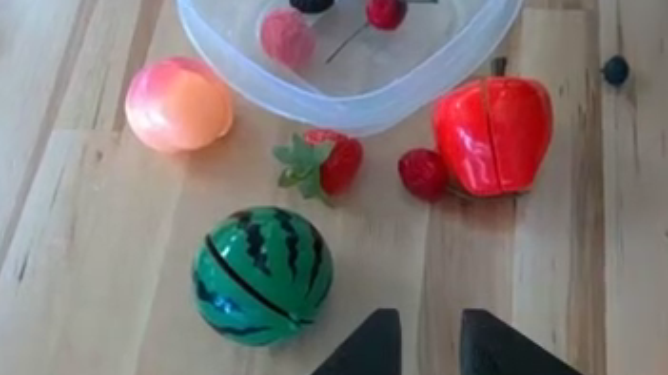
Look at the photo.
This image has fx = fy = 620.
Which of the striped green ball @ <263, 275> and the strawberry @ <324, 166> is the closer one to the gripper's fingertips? the striped green ball
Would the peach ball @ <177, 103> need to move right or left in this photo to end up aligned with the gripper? right
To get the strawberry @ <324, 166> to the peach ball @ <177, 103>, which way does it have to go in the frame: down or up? up
